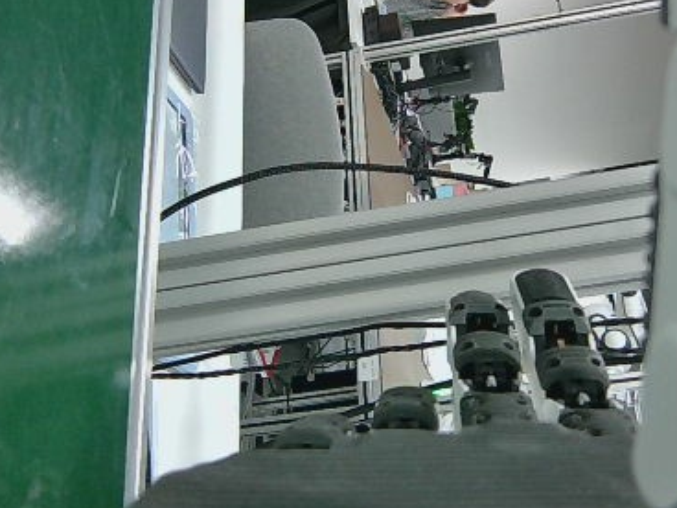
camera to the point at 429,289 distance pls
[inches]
17.9 in
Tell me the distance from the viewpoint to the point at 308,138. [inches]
60.2 in
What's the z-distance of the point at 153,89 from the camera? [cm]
38.4 cm
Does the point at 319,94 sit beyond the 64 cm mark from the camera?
yep
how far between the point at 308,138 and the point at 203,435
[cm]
62.3 cm
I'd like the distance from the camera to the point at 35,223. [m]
0.273 m
